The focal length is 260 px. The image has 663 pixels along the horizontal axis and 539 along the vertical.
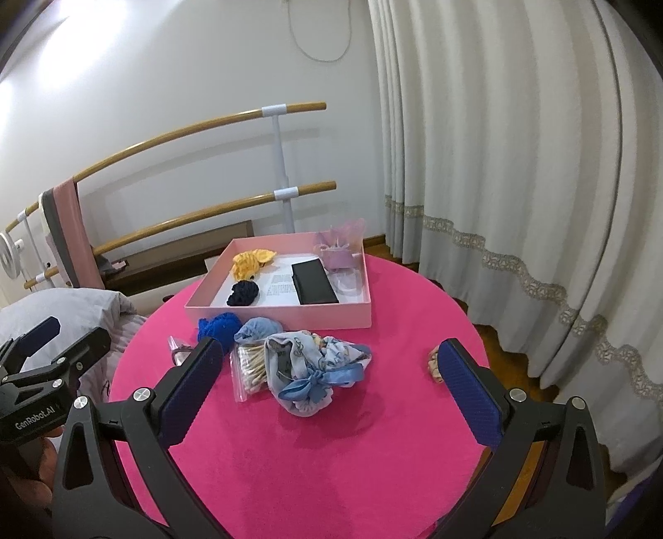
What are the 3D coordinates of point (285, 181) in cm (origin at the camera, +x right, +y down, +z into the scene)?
(-24.6, -46.9, 136.1)

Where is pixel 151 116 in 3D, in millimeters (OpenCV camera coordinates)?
(-1086, -910, 1077)

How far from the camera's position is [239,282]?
439mm

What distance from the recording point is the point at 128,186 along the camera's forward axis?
1.227 m

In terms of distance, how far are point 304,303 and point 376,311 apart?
0.109 metres

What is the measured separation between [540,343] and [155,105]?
7.790 feet

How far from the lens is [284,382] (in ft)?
0.776

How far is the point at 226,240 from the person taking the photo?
55.51 inches

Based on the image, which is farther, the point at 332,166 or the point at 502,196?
the point at 332,166

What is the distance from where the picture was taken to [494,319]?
107.7cm

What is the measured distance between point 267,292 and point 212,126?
110.1cm

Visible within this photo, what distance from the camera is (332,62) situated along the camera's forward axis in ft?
4.223

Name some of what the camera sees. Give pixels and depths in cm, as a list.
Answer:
- yellow scrunchie [249, 263]: 47.7 cm
- light blue scrunchie [257, 330]: 31.3 cm
- round pink table [332, 448]: 20.9 cm
- lilac pouch [342, 249]: 42.2 cm
- navy scrunchie [243, 293]: 40.7 cm
- bright blue scrunchie [218, 326]: 31.0 cm

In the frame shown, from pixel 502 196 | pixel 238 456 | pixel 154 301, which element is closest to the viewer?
pixel 238 456

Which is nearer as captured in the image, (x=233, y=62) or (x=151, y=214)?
(x=233, y=62)

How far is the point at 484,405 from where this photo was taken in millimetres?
63

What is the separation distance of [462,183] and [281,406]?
1135mm

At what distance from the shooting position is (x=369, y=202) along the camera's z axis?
6.250 feet
